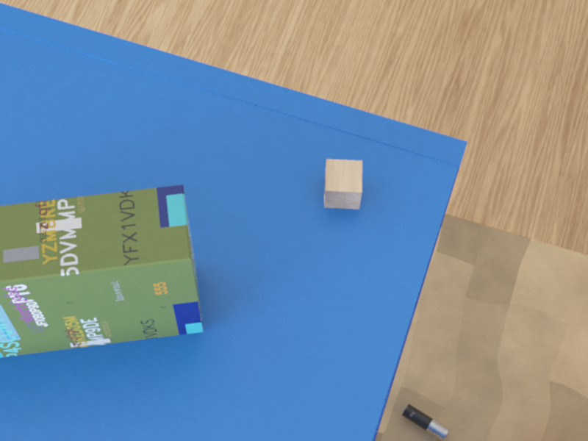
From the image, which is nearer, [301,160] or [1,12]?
[301,160]

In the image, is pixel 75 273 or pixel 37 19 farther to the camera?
pixel 37 19

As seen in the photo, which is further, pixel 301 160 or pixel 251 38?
pixel 251 38

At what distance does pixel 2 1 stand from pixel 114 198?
1795mm

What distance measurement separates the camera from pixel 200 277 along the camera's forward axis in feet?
1.836

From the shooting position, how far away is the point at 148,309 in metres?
0.509

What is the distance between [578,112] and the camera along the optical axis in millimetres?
2057

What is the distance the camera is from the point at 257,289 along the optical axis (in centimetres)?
55.7

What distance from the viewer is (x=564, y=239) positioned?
6.348 ft

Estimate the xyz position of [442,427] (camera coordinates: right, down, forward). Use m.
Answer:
(0.155, 0.215, 1.128)

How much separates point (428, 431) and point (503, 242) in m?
0.244

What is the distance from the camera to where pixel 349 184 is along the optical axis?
564 mm

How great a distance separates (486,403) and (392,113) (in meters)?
0.978

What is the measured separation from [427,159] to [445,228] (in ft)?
2.177

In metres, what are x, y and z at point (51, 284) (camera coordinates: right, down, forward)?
(-0.105, 0.028, 0.470)

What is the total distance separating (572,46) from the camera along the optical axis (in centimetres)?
212.6

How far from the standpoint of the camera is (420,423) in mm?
1132
